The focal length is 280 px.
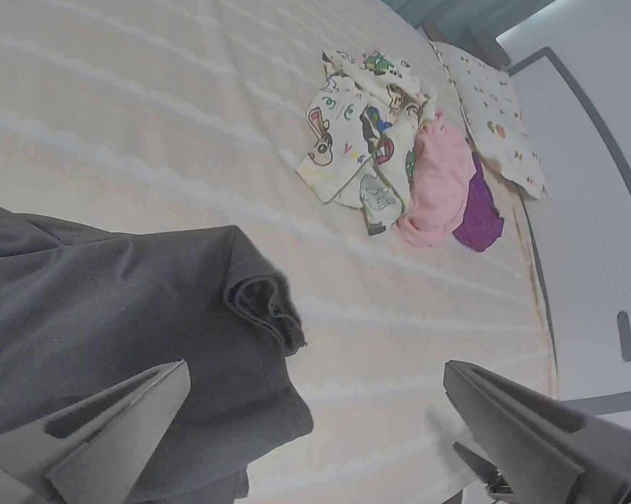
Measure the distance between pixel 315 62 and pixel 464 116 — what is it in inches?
25.82

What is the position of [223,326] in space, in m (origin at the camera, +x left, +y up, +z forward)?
(0.063, -0.051, 0.184)

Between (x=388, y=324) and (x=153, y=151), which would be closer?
(x=153, y=151)

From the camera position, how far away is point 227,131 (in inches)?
9.76

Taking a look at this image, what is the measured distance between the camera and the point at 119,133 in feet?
0.60

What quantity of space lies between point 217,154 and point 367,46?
51.1 cm

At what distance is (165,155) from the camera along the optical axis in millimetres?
206

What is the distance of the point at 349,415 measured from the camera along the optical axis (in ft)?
0.82

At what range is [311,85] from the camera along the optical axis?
0.35m

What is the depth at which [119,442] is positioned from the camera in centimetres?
5.4

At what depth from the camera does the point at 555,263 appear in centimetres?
79.7

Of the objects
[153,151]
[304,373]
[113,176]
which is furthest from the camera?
[304,373]

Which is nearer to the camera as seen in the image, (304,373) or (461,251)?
(304,373)

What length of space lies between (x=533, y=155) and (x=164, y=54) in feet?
3.75

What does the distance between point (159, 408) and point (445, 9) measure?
181.3cm

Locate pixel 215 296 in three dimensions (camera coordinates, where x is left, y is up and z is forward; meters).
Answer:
(0.069, -0.032, 0.187)

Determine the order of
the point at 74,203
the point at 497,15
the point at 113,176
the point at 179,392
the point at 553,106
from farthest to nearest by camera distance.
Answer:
the point at 497,15 → the point at 553,106 → the point at 113,176 → the point at 74,203 → the point at 179,392

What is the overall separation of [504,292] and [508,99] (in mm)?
883

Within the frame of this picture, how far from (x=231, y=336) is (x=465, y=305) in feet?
1.36

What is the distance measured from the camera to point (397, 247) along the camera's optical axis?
1.199ft

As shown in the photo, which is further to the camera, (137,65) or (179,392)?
(137,65)

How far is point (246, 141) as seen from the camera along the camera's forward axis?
0.848 ft

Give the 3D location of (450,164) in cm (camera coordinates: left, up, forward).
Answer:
(-17.4, 11.1, 32.8)
